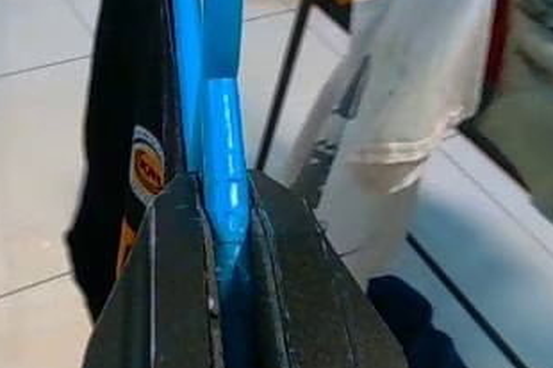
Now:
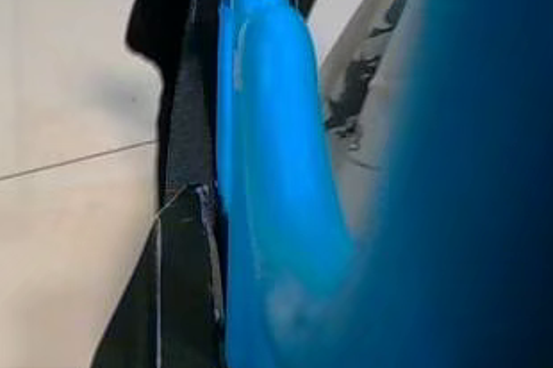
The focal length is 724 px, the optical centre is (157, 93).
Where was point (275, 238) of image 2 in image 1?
moved
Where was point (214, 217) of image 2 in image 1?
on the gripper
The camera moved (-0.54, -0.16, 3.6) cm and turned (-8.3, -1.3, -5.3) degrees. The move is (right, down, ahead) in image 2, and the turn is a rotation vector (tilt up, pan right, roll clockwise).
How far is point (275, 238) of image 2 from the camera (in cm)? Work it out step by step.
In image 1: it moved, so can't triangulate
Estimated depth ≈ 6.8 cm
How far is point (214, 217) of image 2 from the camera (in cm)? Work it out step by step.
In image 1: it moves with the camera, so can't triangulate
Estimated depth ≈ 8.2 cm
